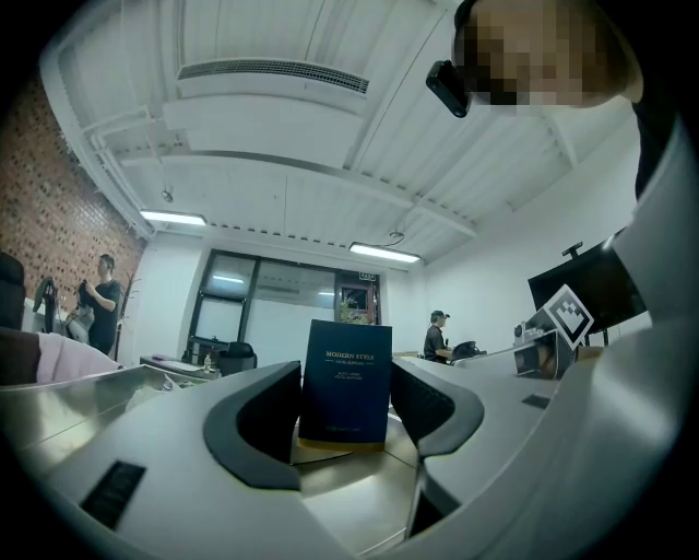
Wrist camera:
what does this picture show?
a wide fisheye view of a gripper holding a dark blue book or box in a white-ceilinged room with some people in it.

Is the dark blue book seen at (346,377) at less than 0.2 metres from the camera? True or false?
True

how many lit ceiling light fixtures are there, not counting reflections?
two

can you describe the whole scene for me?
a gripper is holding a dark blue item with gold lettering upright between its two dark, curved fingers, over a shiny metallic surface. behind it is a bright office-like room with a white ceiling, a brick wall on the left and a large dark screen on the right. a few people are around, including one close to the camera at the top right with a pixelated face.

